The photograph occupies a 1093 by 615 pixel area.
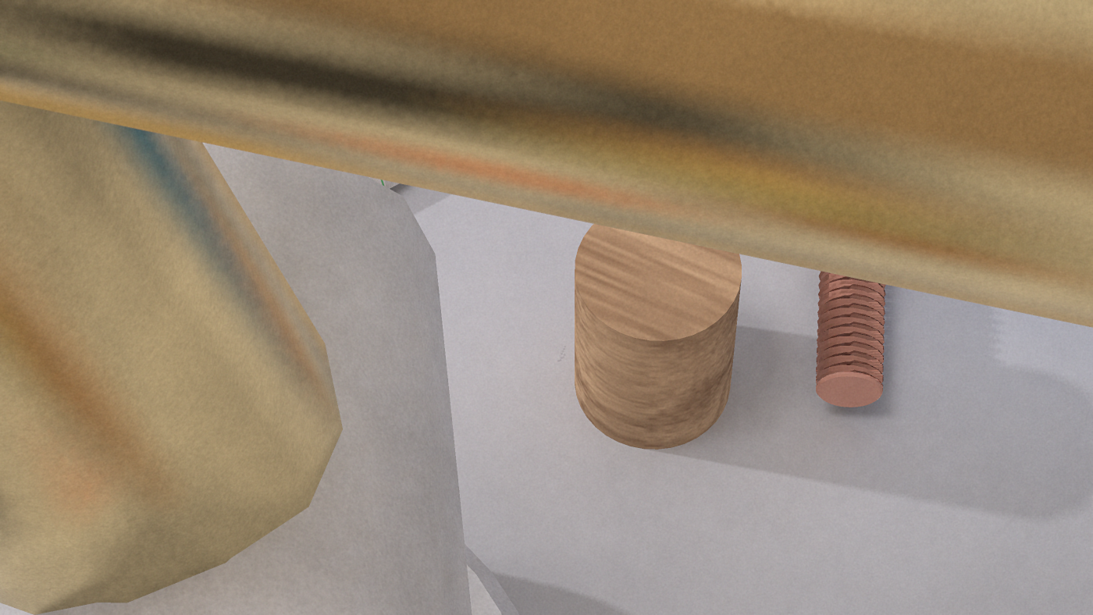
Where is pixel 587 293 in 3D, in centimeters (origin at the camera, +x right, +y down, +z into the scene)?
(0.9, -0.3, 59.5)

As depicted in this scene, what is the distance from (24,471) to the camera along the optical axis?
0.38 m

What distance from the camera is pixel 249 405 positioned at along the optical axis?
0.41 m

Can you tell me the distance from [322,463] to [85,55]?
15.8 centimetres

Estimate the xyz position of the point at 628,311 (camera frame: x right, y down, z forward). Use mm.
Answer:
(18, 1, 593)

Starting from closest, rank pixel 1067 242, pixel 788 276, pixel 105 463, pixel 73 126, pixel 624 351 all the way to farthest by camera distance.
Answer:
pixel 1067 242, pixel 73 126, pixel 105 463, pixel 624 351, pixel 788 276

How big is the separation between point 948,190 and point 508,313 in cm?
33.9

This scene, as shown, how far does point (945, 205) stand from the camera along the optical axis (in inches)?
12.57

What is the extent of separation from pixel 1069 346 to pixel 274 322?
0.28 metres

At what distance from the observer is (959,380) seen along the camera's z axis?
0.64 meters

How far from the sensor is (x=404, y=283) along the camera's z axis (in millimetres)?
479

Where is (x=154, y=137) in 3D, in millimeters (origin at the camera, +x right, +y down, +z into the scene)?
(-53, -23, 370)

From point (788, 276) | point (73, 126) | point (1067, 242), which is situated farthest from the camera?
point (788, 276)

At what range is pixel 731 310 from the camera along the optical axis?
0.60m

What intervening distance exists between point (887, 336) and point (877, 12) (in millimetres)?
349

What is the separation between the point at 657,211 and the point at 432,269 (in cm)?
18.5

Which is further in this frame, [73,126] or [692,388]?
[692,388]

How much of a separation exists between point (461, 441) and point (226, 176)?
0.596 ft

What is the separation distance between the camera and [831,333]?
62.8 cm

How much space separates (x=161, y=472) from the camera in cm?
39.9

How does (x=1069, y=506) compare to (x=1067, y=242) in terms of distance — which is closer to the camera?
(x=1067, y=242)

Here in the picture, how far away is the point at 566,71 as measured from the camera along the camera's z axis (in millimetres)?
299

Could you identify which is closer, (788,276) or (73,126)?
(73,126)
